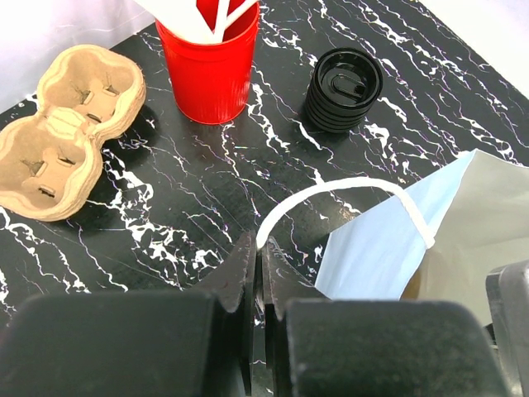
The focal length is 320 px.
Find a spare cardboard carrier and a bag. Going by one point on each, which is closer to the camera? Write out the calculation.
Spare cardboard carrier: at (66, 128), depth ≈ 35.4 cm
Bag: at (388, 248), depth ≈ 21.4 cm
Comparison: 21.4 < 35.4
Closer to the camera: bag
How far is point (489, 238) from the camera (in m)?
0.29
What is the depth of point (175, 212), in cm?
41.5
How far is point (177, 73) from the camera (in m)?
0.36
